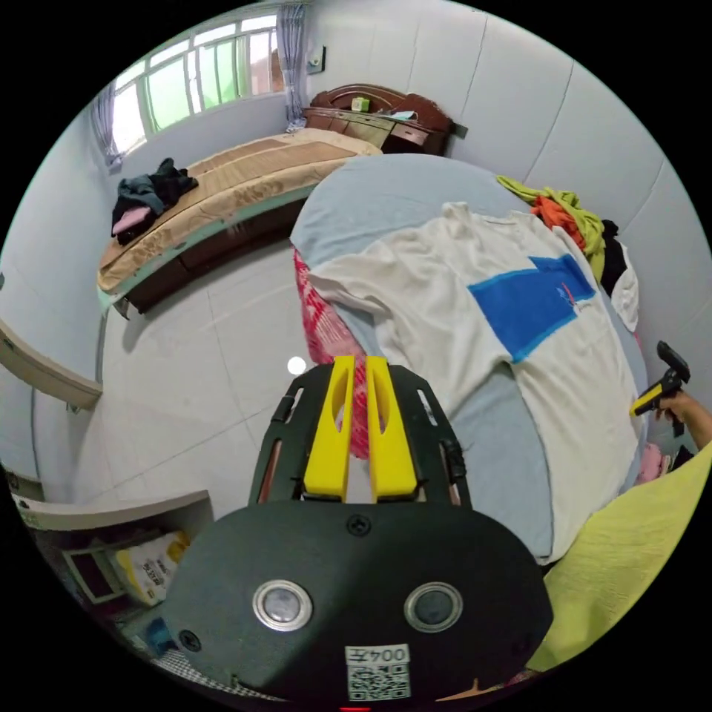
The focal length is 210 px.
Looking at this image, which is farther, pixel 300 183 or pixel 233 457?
pixel 300 183

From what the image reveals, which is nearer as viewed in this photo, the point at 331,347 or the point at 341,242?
the point at 331,347

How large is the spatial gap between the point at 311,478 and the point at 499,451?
0.817 ft

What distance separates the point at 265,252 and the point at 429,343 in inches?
64.09

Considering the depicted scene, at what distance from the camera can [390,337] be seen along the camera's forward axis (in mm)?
246

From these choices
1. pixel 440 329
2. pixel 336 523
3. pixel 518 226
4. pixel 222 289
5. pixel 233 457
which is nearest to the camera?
pixel 336 523

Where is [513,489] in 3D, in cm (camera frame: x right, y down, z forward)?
(19.6, 16.2, 19.1)

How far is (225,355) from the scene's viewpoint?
109.0cm

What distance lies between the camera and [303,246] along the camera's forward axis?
297 mm

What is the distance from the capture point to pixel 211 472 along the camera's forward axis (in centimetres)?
85.7

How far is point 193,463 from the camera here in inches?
33.80

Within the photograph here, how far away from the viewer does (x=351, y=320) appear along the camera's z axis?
0.817 ft

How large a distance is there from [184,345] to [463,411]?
1.54m

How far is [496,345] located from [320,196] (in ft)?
1.47

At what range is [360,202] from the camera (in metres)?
0.37

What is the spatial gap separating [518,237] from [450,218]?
0.22 metres

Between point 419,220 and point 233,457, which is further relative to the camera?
point 233,457

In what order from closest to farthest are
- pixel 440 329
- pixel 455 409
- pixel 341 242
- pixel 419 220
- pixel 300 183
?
pixel 455 409, pixel 440 329, pixel 341 242, pixel 419 220, pixel 300 183

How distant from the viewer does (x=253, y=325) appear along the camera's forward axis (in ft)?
3.85

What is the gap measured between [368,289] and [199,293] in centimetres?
158.3

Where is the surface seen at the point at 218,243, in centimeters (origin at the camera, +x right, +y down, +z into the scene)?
(-102.2, -86.1, 117.5)

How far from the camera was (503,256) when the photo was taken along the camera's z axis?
340mm

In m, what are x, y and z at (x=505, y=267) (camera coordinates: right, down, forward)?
(0.289, -0.186, 0.327)
